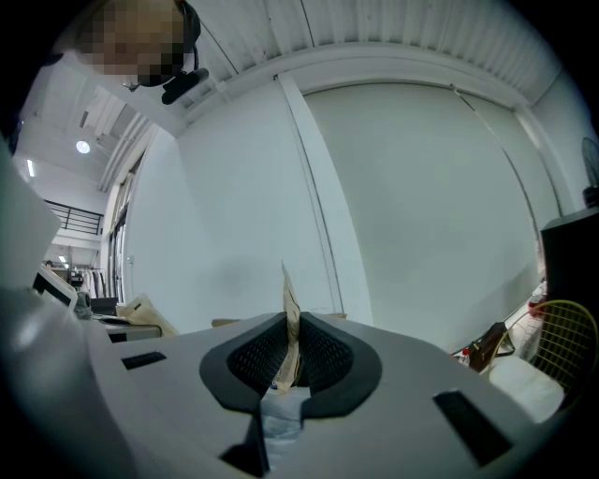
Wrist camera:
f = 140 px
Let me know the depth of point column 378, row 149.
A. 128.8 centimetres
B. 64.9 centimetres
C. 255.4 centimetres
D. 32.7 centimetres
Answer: B
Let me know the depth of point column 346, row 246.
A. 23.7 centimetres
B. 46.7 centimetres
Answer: B
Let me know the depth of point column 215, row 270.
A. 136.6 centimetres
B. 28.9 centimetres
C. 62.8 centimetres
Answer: C
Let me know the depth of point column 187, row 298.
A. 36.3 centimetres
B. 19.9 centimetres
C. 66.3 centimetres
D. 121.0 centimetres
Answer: C
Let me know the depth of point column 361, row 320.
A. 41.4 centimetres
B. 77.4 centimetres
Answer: A
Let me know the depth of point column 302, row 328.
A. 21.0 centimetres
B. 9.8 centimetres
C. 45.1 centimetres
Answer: B
